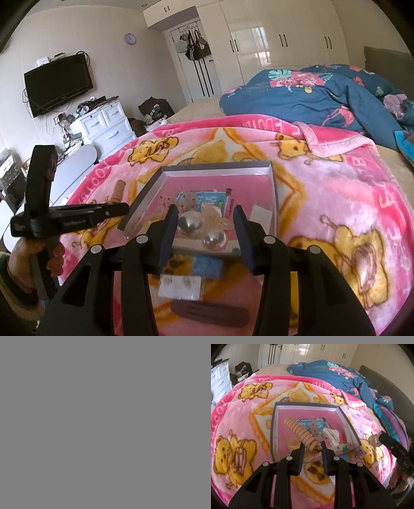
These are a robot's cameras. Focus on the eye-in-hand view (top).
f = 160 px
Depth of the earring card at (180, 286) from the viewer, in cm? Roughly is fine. Around 18 cm.
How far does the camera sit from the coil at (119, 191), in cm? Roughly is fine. The coil at (119, 191) sits about 45 cm away.
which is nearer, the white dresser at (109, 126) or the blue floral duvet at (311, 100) The blue floral duvet, by the look of it.
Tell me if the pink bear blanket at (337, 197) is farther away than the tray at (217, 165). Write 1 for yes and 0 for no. 0
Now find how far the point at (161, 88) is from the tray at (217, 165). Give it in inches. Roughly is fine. It's about 107 in.
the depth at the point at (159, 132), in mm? 741 mm, roughly.
